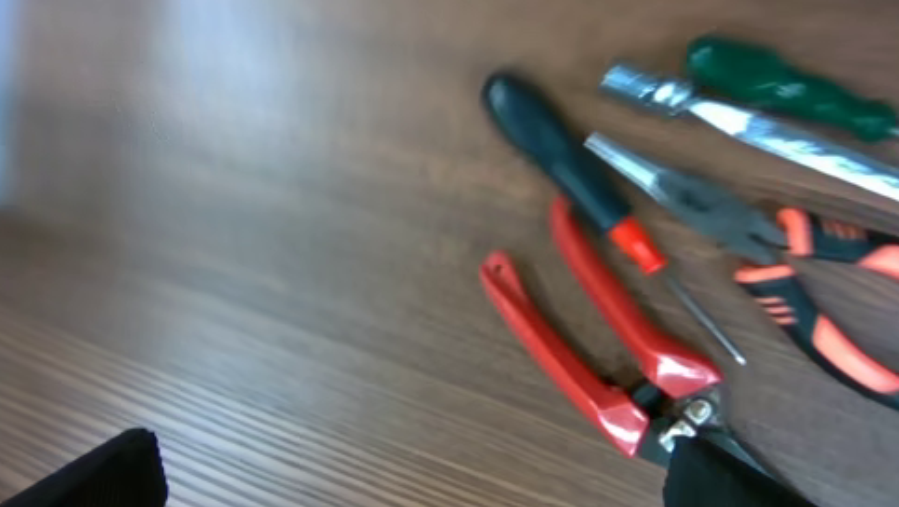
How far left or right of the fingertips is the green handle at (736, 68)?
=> 11.4 cm to the right
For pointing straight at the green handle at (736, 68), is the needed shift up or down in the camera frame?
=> up
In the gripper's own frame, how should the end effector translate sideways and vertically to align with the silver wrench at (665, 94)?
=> 9.3 cm to the right, 2.7 cm up
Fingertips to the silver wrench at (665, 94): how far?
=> 18.4 cm
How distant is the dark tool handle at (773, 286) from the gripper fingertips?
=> 18.1 cm
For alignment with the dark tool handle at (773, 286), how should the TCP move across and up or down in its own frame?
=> 13.0 cm to the right, 3.5 cm down
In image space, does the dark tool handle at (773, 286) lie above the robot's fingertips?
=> yes
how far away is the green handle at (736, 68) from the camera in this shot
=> 21.4 cm
